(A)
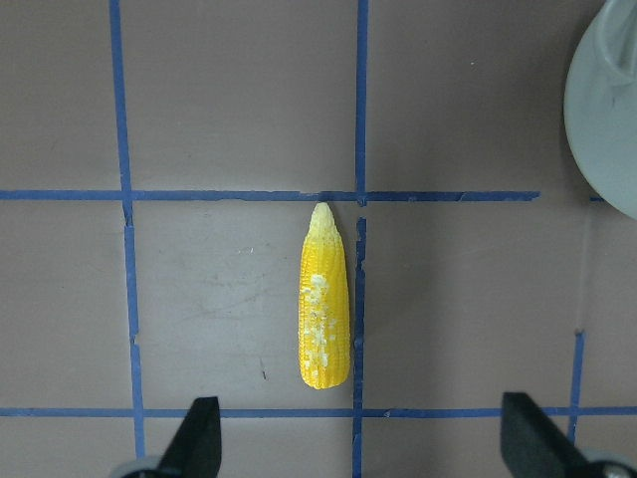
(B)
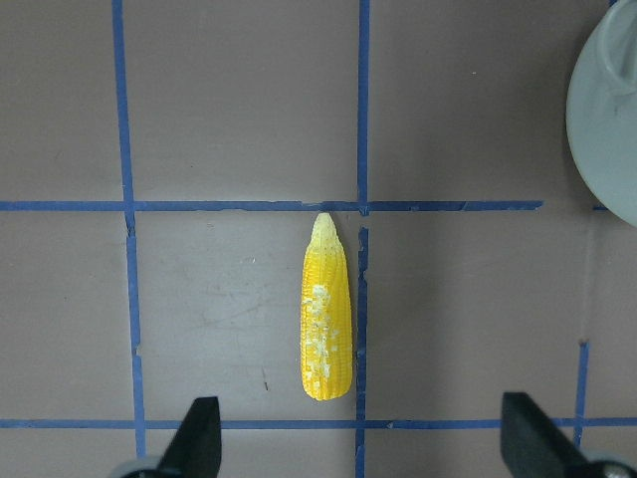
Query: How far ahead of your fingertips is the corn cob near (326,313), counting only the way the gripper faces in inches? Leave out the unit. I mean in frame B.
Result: 11.0
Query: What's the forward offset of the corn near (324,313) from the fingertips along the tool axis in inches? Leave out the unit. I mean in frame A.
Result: 11.1
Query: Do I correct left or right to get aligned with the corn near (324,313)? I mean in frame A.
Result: left
